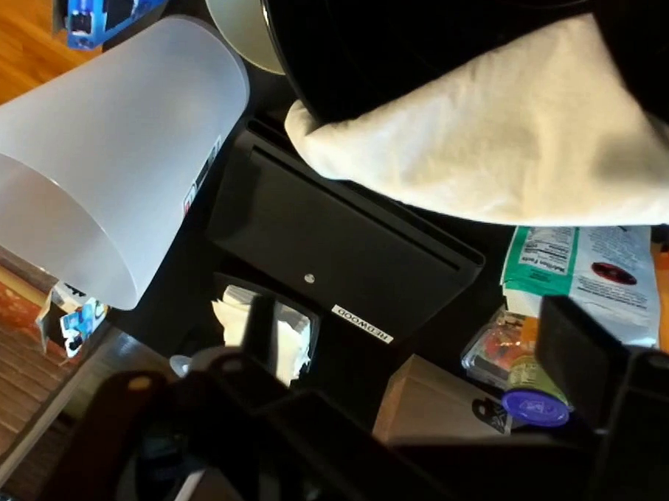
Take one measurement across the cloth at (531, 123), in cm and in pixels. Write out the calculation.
Physical size ≈ 12.1 cm
Endpoints: (530, 34), (533, 226)
Size in pixels = √((533 - 530)² + (226 - 34)²) = 192 px
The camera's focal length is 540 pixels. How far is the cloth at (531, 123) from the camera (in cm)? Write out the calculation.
Distance from the camera = focal length · physical size / size in pixels = 540 · 12.1 / 192 = 34.0 cm
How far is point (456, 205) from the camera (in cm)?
34.0
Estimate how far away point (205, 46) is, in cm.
66.3
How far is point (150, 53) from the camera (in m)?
0.620
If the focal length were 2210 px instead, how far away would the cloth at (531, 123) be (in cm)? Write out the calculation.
Distance from the camera = focal length · physical size / size in pixels = 2210 · 12.1 / 192 = 139.3 cm
